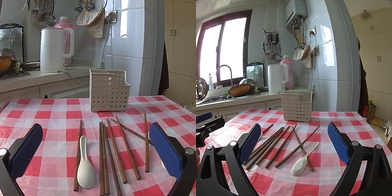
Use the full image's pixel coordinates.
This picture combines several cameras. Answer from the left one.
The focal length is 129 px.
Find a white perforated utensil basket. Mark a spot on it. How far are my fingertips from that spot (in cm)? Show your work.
Where the fingertips would meet: pixel (95, 122), depth ≈ 13.1 cm
White perforated utensil basket: pixel (109, 93), depth ≈ 45.6 cm
Forward = object depth - fingertip depth = 45.6 - 13.1 = 32.5 cm
Right of the fingertips ≈ 4.6 cm
Down from the fingertips ≈ -1.8 cm
Total distance = √(forward² + right² + down²) = √(32.5² + 4.6² + (-1.8)²) = 32.9 cm
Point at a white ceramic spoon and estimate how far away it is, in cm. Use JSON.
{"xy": [85, 167], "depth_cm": 21.0}
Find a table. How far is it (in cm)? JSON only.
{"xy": [59, 117], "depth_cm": 41.4}
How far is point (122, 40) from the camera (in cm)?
74.3
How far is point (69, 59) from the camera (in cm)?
89.8
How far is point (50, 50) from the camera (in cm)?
63.7
